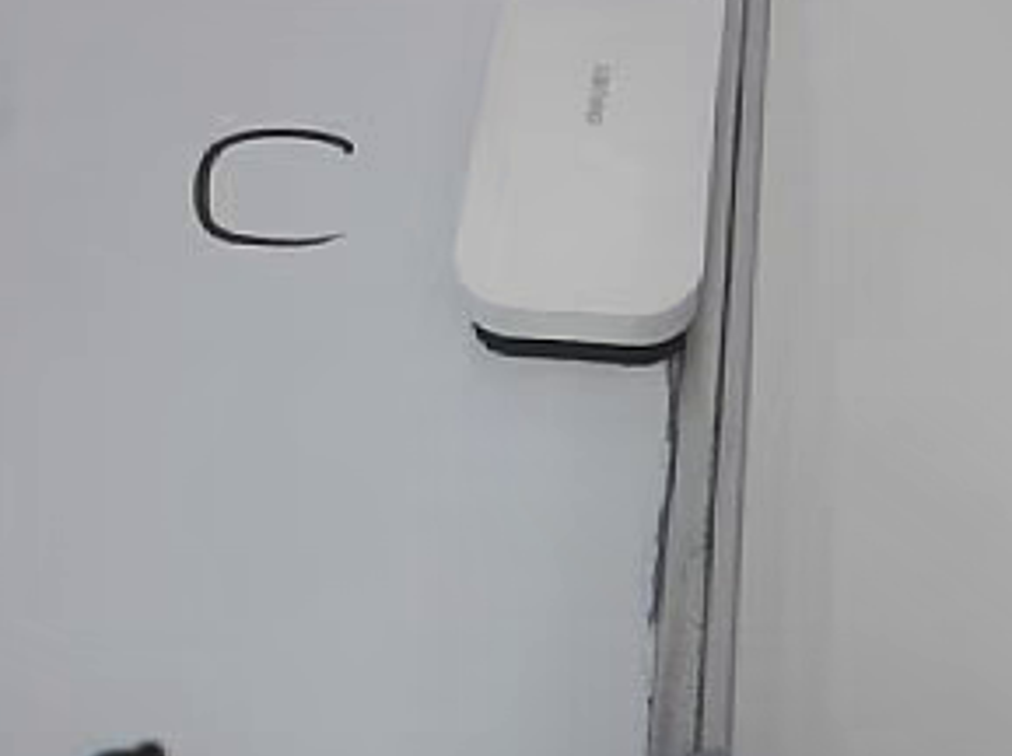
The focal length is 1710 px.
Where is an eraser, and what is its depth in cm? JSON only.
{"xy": [600, 152], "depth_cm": 43.5}
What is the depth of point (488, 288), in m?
0.41
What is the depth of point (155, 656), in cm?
37.1
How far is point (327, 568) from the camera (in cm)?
38.6
